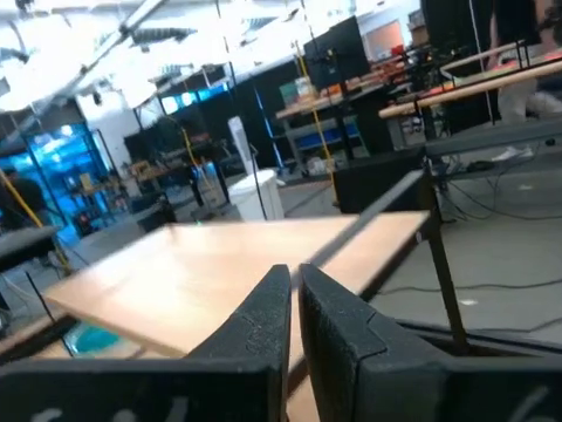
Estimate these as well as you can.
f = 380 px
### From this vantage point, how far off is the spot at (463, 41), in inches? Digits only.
98.9

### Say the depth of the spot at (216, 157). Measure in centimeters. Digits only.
449.8

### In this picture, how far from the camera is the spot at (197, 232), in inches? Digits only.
19.8

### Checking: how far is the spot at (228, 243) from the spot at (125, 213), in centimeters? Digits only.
439.6

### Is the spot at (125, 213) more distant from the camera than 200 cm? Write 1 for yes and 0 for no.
1

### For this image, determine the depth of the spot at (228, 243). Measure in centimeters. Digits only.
42.4

